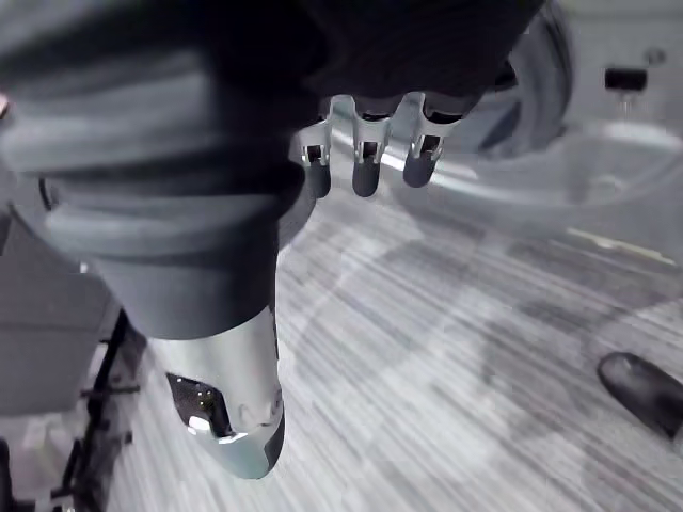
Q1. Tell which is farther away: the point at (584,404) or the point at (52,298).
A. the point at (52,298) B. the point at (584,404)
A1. A

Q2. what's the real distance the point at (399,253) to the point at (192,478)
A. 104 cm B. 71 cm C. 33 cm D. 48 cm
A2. A

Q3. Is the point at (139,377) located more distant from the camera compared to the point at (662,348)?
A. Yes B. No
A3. A

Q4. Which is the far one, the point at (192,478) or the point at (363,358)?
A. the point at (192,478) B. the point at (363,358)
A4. A

